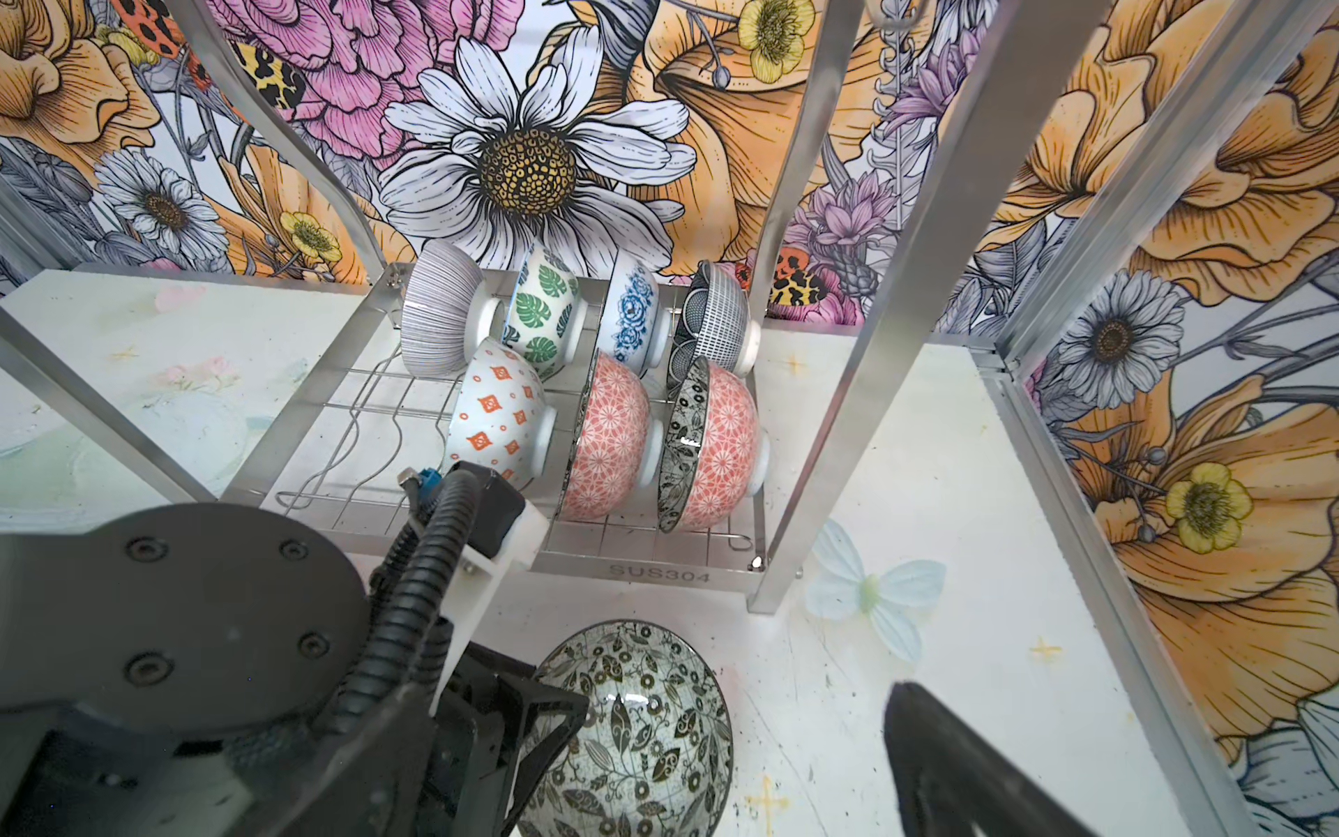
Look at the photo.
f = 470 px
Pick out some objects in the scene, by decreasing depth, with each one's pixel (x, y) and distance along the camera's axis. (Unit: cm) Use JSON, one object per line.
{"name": "blue floral bowl", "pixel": [634, 330], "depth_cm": 36.3}
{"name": "black patterned bowl", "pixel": [715, 323], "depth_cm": 35.2}
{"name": "orange diamond patterned bowl", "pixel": [502, 420], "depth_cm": 29.0}
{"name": "black patterned bowl", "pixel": [681, 447], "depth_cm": 28.8}
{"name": "red floral bowl", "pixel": [617, 443], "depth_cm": 28.6}
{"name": "black patterned bowl", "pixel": [652, 755], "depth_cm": 28.2}
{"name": "red floral bowl", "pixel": [734, 455], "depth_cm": 27.9}

